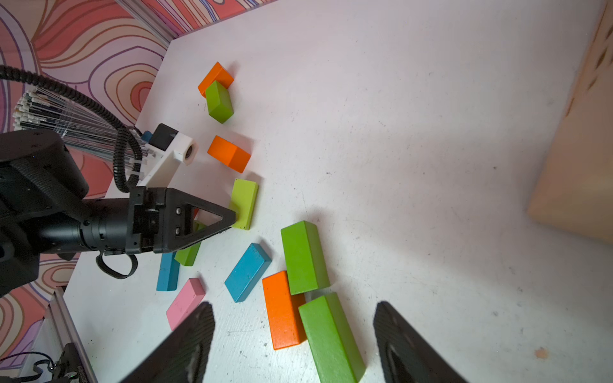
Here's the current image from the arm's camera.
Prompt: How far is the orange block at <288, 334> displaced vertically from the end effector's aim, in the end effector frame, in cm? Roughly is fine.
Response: Down by 11 centimeters

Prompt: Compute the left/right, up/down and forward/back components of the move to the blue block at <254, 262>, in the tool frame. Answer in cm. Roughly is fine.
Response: Left by 5 centimeters, down by 9 centimeters, forward by 13 centimeters

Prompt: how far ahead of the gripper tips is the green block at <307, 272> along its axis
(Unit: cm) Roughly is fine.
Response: ~8 centimeters

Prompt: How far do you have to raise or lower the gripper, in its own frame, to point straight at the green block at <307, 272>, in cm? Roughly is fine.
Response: Down by 6 centimeters

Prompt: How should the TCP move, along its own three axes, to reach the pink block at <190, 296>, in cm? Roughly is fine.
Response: Left by 14 centimeters, down by 16 centimeters, forward by 13 centimeters

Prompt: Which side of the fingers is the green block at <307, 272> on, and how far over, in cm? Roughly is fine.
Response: Right by 1 centimeter

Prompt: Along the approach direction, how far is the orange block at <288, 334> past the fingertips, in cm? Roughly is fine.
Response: ~6 centimeters

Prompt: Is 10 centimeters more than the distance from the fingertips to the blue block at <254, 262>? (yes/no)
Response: No

